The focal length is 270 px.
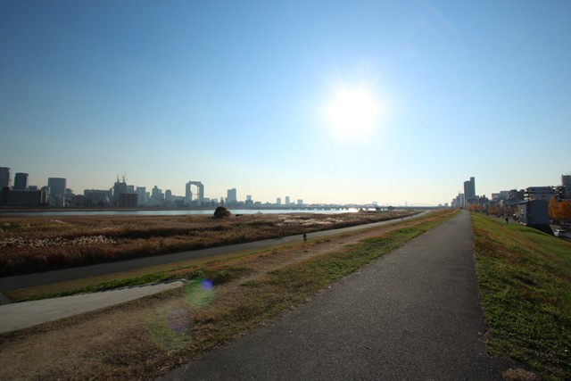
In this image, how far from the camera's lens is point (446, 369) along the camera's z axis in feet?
16.3

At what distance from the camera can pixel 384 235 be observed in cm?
2852

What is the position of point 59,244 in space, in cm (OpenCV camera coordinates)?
(-2179, 524, 2641)

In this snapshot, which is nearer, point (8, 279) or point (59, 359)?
point (59, 359)

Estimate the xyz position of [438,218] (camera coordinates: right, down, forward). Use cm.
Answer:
(3764, 680, 6744)

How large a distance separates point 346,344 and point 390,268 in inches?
336

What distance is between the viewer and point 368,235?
1260 inches

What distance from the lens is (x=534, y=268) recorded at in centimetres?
1586

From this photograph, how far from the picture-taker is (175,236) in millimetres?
36062

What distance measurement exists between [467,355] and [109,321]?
8933 millimetres

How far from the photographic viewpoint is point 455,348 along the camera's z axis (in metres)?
5.71

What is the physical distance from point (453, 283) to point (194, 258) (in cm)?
1988

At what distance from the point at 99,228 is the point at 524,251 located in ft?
169

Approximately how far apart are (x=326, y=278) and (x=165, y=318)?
6.37m

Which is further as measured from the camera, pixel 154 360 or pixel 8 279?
pixel 8 279

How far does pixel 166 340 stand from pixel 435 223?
4958 centimetres

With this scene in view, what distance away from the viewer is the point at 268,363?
17.2 ft

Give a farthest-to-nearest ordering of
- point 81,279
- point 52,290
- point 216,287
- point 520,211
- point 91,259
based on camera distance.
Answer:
point 520,211 → point 91,259 → point 81,279 → point 52,290 → point 216,287

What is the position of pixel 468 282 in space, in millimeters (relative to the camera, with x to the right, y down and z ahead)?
(7158, 3588, 10703)

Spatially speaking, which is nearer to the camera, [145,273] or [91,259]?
[145,273]

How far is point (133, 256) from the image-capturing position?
85.6 feet

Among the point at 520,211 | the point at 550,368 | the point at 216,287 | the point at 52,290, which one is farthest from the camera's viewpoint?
the point at 520,211

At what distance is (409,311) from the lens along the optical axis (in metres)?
7.80
